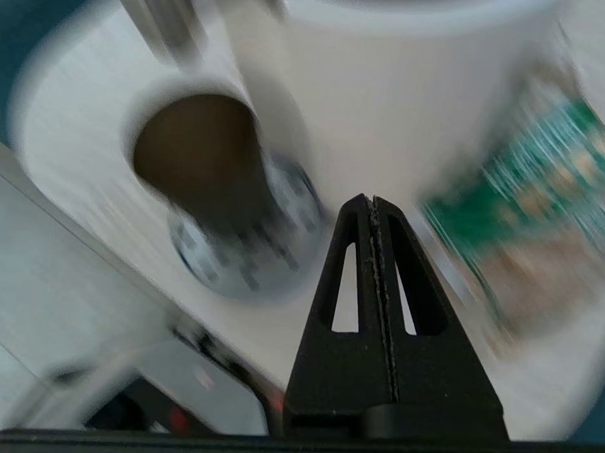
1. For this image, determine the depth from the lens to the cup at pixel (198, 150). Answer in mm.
About 233 millimeters.
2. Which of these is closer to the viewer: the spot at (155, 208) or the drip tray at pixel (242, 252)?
The drip tray at pixel (242, 252).
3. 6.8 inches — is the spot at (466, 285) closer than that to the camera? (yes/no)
No.
